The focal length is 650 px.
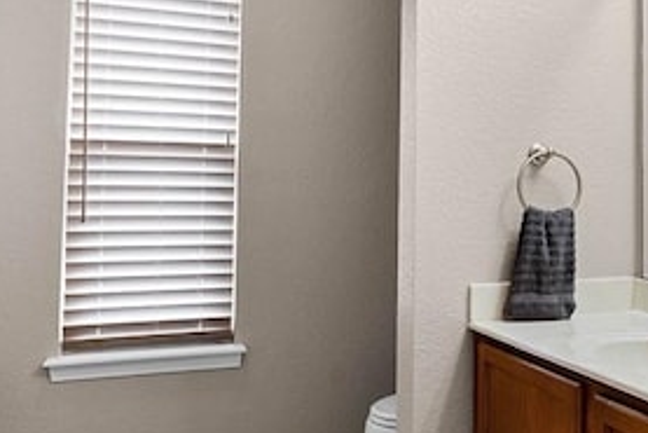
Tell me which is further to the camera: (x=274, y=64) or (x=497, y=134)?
(x=274, y=64)

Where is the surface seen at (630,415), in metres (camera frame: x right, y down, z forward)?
(0.55, 0.36, 1.08)

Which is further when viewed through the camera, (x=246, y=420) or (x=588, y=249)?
(x=246, y=420)

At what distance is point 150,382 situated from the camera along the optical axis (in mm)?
2618

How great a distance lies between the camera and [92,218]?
2.61m

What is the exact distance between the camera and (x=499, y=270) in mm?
1784

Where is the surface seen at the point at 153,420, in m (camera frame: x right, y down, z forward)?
(-0.63, 0.79, 2.61)

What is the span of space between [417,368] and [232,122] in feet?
4.61

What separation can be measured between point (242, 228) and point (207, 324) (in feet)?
1.32

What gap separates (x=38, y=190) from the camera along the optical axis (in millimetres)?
2573

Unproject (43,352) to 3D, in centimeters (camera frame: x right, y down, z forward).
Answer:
(-99, 51, 255)

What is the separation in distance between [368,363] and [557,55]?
1.51 metres

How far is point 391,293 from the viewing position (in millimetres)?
2804

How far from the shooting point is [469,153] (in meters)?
1.78

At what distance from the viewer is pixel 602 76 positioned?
190cm

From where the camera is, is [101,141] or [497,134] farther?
[101,141]

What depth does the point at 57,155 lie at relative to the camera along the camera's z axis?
2587mm

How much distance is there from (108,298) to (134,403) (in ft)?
1.35

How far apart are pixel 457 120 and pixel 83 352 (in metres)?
1.66

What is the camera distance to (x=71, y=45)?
2.62 m

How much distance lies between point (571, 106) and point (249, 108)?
4.37 ft
